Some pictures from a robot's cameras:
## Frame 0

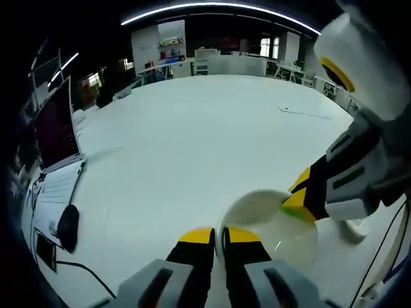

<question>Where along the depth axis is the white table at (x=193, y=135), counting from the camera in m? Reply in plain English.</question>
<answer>Close to 0.295 meters.</answer>
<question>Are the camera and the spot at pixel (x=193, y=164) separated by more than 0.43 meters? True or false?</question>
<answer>false</answer>
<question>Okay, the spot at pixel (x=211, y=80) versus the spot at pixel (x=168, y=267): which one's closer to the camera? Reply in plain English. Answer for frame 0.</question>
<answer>The spot at pixel (x=168, y=267) is in front.</answer>
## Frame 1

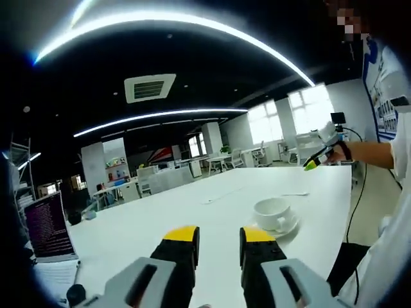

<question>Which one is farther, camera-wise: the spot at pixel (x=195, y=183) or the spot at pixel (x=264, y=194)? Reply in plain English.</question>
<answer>The spot at pixel (x=195, y=183) is deeper.</answer>
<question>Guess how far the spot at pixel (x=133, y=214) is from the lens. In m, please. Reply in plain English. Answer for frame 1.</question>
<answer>Roughly 0.639 meters.</answer>
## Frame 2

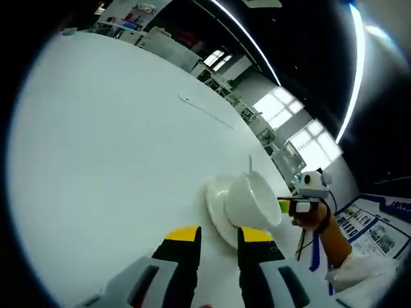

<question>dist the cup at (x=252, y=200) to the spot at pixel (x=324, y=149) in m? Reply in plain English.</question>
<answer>Best guess: 4.735 meters.</answer>
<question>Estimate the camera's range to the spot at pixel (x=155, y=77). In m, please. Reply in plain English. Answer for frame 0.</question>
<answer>Estimated at 3.369 meters.</answer>
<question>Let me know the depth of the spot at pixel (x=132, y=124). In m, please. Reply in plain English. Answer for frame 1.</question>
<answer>3.984 meters or so.</answer>
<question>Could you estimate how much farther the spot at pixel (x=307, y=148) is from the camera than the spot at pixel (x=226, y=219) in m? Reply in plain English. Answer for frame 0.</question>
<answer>Approximately 0.150 meters.</answer>
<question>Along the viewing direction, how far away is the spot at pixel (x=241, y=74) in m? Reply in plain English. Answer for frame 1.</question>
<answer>Somewhere near 2.607 meters.</answer>
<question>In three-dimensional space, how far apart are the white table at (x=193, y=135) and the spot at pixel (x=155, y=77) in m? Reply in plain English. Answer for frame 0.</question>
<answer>About 4.560 meters.</answer>
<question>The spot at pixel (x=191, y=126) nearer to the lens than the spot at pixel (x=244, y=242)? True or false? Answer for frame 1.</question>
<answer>false</answer>
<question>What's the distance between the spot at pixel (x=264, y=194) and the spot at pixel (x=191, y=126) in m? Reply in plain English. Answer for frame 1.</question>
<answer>About 5.598 meters apart.</answer>
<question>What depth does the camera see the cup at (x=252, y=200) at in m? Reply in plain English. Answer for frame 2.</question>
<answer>About 0.152 meters.</answer>
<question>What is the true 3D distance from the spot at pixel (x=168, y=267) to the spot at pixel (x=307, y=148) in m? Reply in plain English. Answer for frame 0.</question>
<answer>Roughly 0.338 meters in a straight line.</answer>
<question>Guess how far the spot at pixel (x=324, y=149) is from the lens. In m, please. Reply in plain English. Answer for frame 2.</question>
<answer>3.314 meters or so.</answer>
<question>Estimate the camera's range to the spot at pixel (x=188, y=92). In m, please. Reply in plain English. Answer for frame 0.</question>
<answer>0.516 meters from the camera.</answer>
